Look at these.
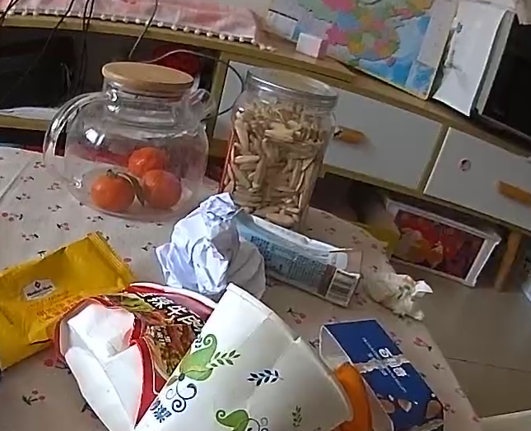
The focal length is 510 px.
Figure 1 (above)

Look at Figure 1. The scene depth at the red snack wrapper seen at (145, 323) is 10.1 inches.
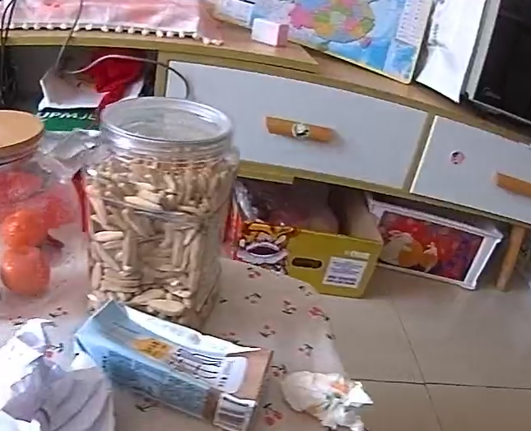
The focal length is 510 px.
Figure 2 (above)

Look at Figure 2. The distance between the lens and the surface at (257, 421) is 12.0 inches.
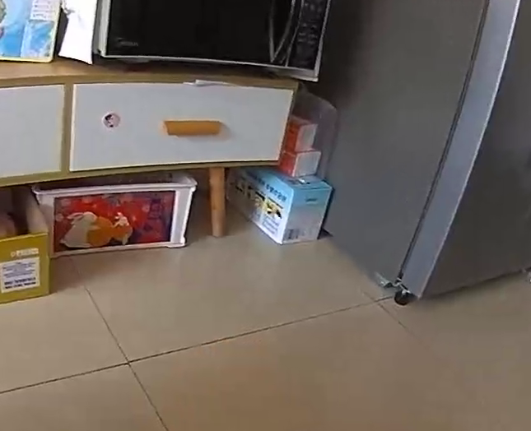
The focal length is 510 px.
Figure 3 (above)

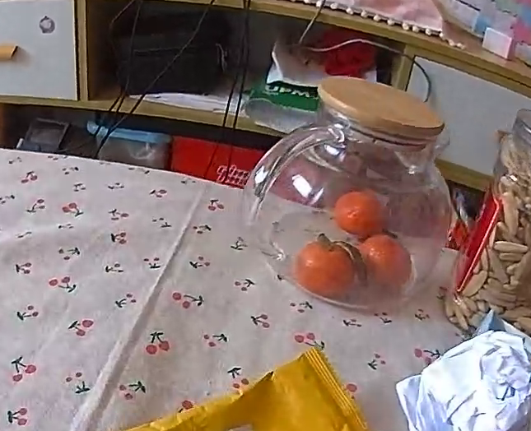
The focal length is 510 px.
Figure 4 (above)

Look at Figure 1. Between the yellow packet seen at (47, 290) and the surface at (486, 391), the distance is 35.2 inches.
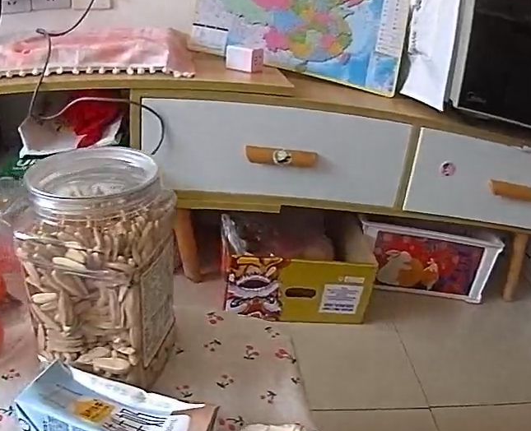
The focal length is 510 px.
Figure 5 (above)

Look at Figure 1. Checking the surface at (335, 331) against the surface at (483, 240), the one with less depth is the surface at (335, 331).
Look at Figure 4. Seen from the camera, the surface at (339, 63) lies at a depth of 35.3 inches.
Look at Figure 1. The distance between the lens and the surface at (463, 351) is 39.9 inches.
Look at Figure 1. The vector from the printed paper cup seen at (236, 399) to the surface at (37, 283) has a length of 7.7 inches.
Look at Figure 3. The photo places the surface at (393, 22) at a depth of 41.7 inches.
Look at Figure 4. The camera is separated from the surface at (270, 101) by 34.3 inches.
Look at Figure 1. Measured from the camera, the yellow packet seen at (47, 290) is 12.8 inches away.
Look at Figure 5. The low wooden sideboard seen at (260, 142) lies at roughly 34.1 inches from the camera.
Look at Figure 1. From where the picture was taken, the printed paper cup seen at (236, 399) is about 7.8 inches away.
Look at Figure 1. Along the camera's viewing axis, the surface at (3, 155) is 19.7 inches out.
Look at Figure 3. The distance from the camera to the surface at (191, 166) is 41.3 inches.
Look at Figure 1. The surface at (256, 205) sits 18.5 inches from the camera.
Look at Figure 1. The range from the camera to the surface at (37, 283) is 12.8 inches.
